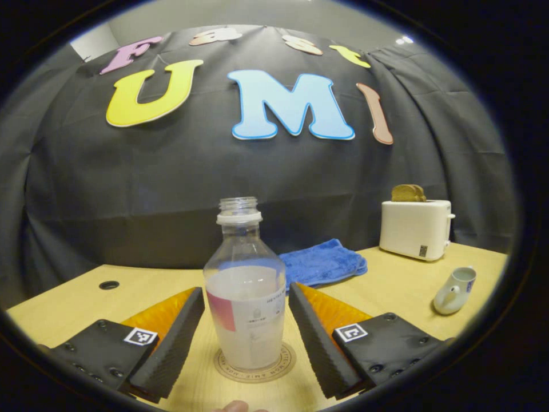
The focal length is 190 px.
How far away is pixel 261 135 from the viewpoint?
17.07 inches

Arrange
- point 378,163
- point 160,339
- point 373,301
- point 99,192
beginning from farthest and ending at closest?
point 378,163, point 99,192, point 373,301, point 160,339

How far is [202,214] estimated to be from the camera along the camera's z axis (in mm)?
421

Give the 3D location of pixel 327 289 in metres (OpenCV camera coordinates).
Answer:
(0.127, 0.205, 0.356)

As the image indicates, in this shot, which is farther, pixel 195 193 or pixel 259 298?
pixel 195 193

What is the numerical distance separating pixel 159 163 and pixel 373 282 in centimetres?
62.8

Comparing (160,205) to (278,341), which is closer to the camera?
(278,341)

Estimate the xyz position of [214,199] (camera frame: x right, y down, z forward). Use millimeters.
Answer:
(-145, -18, 422)

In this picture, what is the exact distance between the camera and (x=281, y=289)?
0.418 ft

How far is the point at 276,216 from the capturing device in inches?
17.96

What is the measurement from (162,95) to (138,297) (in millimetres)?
635

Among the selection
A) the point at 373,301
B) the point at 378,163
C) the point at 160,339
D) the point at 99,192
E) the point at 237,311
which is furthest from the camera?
the point at 378,163

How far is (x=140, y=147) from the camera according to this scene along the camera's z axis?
372 millimetres

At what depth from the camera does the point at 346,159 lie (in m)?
0.49

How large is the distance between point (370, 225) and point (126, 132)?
2.642ft

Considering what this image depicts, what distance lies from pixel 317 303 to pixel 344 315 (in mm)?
26

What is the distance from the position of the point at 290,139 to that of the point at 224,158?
0.599ft

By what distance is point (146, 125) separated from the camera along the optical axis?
1.217 feet

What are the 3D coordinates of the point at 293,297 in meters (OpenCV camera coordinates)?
(0.018, 0.084, 0.132)

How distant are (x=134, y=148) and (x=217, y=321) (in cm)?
50.8

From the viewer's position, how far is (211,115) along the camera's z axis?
40.9 centimetres

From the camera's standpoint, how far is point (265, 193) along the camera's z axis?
444mm

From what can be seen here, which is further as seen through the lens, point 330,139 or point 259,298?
point 330,139
